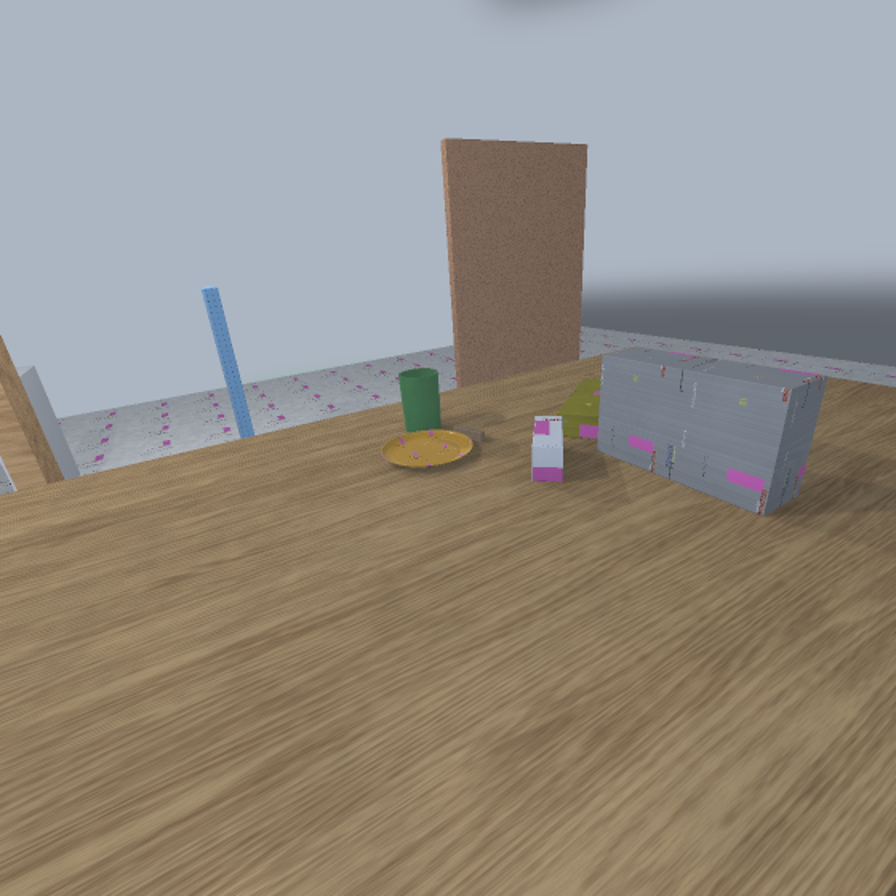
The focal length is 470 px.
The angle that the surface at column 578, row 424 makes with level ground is 90°.
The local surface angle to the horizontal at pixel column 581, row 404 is 0°.
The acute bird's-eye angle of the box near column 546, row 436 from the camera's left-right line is 78°.
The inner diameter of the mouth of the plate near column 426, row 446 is 13.7 centimetres.
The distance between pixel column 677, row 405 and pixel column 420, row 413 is 38.8 centimetres.
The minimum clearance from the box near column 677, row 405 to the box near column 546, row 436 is 5.0 centimetres.
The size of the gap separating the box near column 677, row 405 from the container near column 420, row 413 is 26.3 centimetres.
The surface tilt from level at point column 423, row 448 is 0°.
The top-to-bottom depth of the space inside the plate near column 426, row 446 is 0.9 centimetres.
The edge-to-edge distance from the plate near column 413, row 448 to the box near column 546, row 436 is 9.1 centimetres.
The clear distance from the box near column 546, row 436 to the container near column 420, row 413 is 17.6 centimetres.
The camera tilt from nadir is 67°.
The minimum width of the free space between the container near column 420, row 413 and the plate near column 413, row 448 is 1.2 centimetres.
